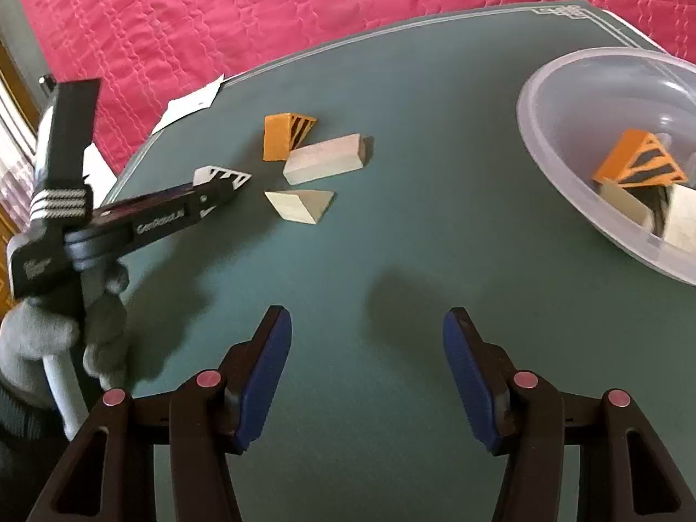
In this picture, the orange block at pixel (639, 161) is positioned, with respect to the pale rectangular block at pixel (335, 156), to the right.
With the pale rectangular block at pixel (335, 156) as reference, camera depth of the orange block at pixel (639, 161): closer.
